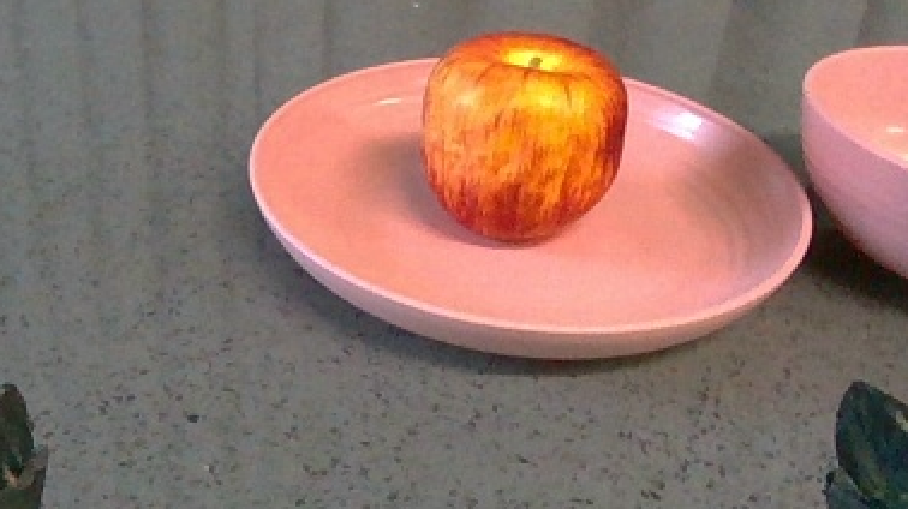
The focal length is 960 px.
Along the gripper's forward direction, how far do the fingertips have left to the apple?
7.6 inches from the fingertips.

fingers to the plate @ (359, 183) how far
It's 10.6 inches.

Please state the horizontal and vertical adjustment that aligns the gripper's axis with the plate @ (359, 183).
Move 0.1 inches right and 4.4 inches down.

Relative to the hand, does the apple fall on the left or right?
Going by the photo, right.

